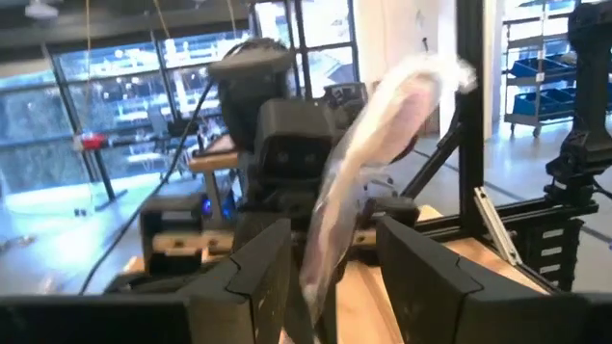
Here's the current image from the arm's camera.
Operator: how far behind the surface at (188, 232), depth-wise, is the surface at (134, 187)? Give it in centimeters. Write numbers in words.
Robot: Four hundred eighteen centimetres
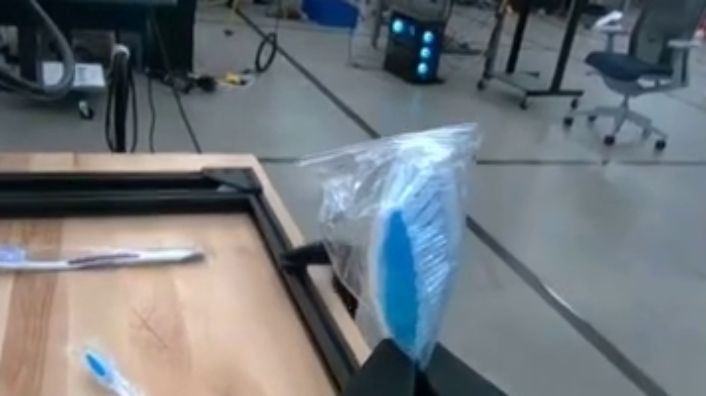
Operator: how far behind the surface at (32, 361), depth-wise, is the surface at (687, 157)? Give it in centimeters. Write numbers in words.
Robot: Three hundred eighty-four centimetres
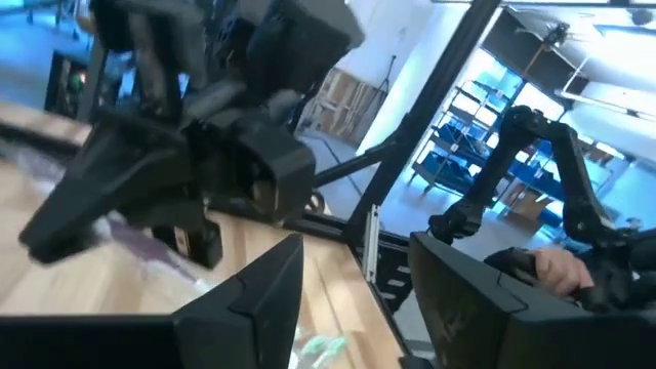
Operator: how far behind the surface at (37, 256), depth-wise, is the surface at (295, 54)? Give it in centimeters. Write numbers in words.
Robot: Eight centimetres
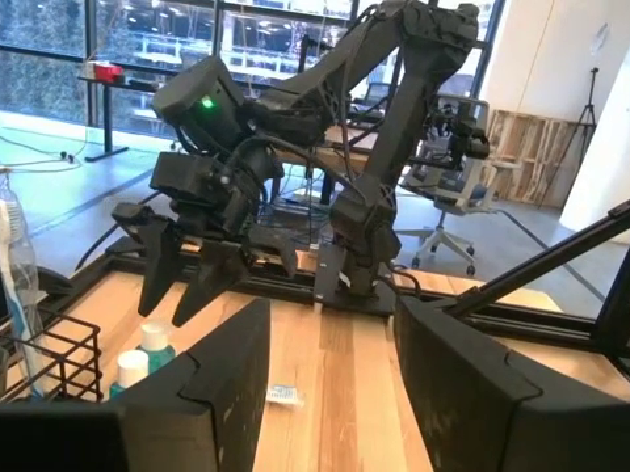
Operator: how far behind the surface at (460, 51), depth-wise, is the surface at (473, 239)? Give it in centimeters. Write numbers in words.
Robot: Three hundred fourteen centimetres
